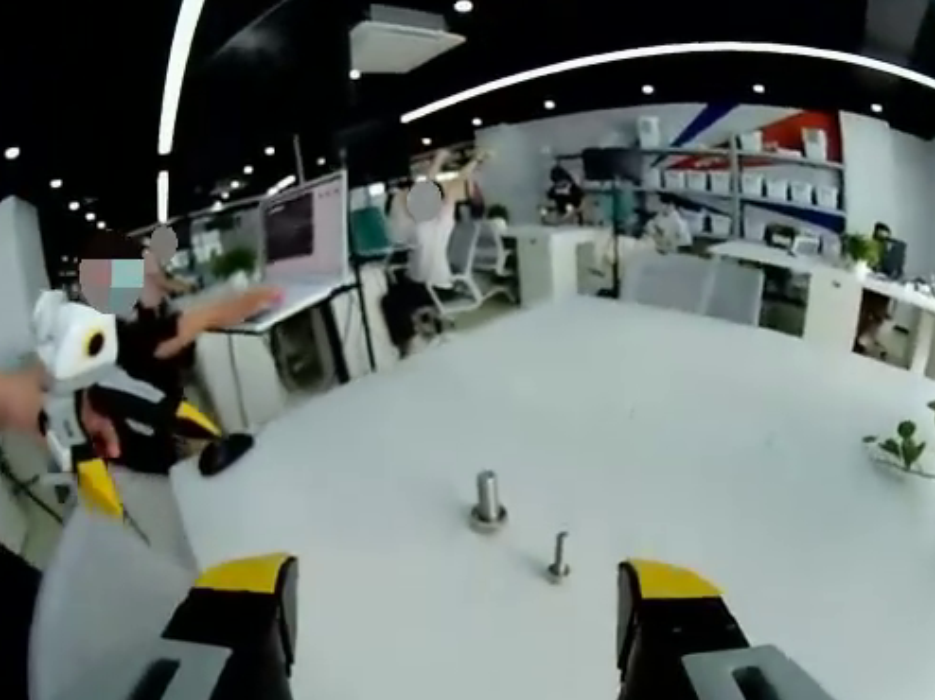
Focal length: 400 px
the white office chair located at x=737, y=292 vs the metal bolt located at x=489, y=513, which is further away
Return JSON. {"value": "white office chair"}
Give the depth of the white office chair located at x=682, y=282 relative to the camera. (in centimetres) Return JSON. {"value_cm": 98.6}
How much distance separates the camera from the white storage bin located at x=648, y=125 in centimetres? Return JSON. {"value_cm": 372.9}
